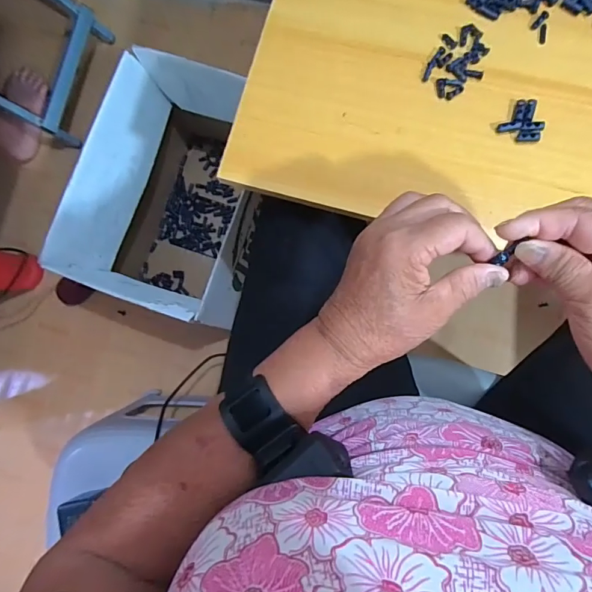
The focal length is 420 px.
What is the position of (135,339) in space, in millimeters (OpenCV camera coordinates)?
(-356, 98, 947)

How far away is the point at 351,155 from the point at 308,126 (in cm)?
5.0

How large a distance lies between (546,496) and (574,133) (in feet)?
1.025

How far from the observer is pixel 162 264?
3.138 feet

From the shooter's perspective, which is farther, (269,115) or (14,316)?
(14,316)

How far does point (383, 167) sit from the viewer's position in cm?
39.2

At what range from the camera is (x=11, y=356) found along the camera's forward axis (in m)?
0.992

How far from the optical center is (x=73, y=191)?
27.80 inches

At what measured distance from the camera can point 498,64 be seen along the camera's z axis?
15.20 inches

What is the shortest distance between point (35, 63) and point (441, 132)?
1.216 meters

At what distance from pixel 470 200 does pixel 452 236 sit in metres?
0.145

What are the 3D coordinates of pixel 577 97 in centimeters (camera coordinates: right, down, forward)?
(25.6, -17.9, 37.4)

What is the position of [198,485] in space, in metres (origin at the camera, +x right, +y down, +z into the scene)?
(-0.059, 0.116, 0.253)

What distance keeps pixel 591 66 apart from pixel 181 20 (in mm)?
1027

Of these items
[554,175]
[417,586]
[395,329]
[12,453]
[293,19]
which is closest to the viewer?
[417,586]

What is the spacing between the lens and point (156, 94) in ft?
2.610

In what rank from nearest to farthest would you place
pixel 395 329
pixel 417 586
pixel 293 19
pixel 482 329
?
pixel 417 586 → pixel 395 329 → pixel 293 19 → pixel 482 329

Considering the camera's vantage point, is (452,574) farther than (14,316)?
No

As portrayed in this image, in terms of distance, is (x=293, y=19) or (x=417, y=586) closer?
(x=417, y=586)

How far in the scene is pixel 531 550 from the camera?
0.184m

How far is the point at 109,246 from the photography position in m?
0.793

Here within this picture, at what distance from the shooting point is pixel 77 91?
42.35 inches

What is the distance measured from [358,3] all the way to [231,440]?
41.5 cm
